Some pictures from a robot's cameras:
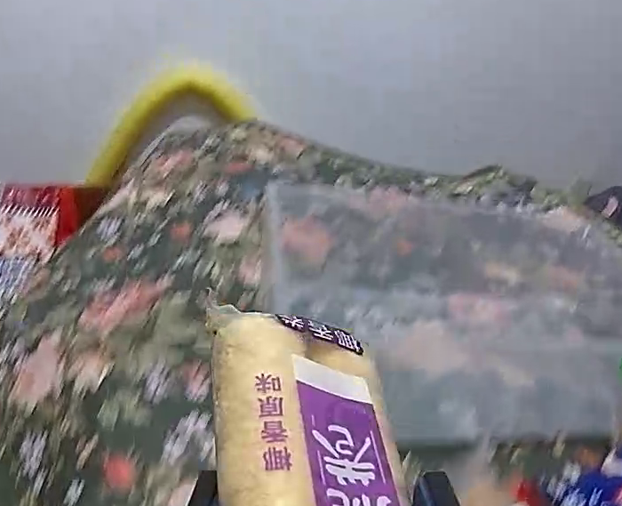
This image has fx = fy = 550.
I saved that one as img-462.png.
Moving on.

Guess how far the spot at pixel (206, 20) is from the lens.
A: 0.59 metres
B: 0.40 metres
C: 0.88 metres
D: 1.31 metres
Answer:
D
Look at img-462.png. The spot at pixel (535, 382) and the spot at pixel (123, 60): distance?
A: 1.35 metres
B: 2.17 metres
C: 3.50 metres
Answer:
A
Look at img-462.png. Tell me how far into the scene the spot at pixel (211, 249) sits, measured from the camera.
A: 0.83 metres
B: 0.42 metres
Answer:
B
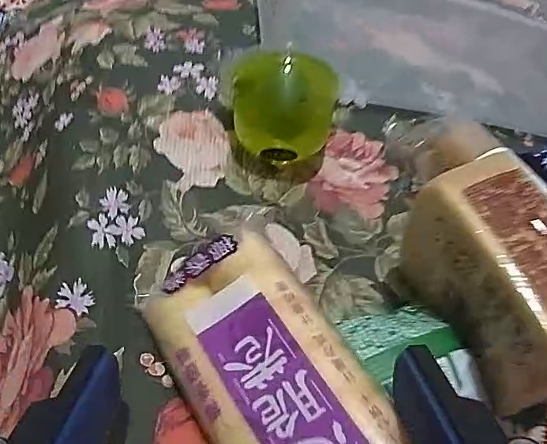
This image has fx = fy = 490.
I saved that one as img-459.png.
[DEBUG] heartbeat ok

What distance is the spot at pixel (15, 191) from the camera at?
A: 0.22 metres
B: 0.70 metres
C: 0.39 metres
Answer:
A
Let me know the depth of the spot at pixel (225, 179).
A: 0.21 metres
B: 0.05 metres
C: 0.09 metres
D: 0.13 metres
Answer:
A
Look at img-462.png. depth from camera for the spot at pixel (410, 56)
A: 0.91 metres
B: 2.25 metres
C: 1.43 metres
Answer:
C
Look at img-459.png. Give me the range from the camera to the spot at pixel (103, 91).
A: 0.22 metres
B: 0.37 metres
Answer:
A
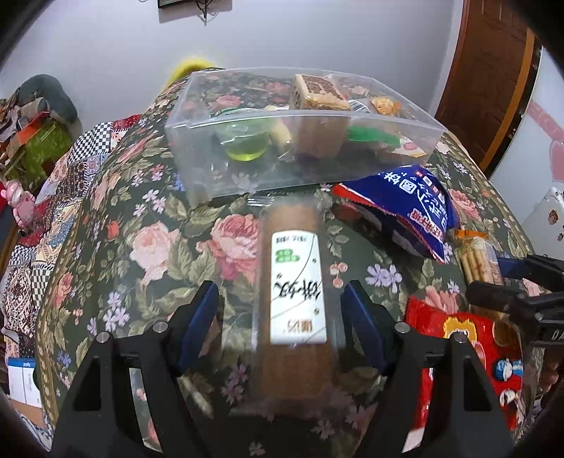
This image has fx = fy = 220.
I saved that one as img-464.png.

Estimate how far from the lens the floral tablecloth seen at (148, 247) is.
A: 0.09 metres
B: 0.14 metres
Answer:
B
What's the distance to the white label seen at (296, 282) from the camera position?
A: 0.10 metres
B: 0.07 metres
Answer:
A
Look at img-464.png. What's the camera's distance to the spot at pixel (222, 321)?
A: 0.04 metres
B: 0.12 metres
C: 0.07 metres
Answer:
B
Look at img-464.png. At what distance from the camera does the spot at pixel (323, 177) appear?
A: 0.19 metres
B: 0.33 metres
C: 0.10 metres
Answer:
A
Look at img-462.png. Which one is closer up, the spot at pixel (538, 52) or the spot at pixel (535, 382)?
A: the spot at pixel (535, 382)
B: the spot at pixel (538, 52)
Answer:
A
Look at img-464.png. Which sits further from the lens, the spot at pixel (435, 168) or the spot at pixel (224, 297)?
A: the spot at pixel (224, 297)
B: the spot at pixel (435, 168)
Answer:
B
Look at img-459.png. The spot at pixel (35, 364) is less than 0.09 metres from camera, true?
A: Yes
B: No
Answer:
B
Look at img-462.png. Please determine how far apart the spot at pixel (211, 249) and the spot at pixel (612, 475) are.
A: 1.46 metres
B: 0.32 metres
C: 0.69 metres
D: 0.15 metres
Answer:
B
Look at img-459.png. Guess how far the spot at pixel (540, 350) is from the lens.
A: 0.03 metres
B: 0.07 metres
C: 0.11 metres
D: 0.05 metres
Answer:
C
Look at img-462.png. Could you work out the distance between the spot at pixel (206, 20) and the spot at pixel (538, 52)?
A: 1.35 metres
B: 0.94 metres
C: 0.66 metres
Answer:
B
